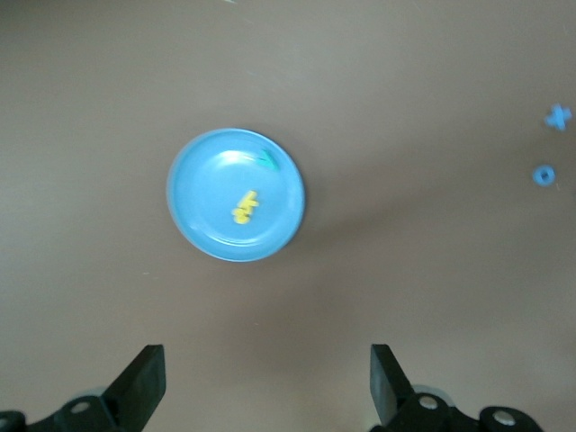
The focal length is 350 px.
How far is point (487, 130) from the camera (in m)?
0.48
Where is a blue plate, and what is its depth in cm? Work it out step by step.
Location: (235, 191)
Edges: (167, 195), (303, 195)
Size in the image = 303 - 167 = 136 px
Actual size ≈ 19.9 cm
Distance from the camera = focal length · actual size / size in the image = 350 · 19.9 / 136 = 51.2 cm
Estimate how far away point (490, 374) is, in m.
0.59
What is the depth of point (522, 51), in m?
0.45
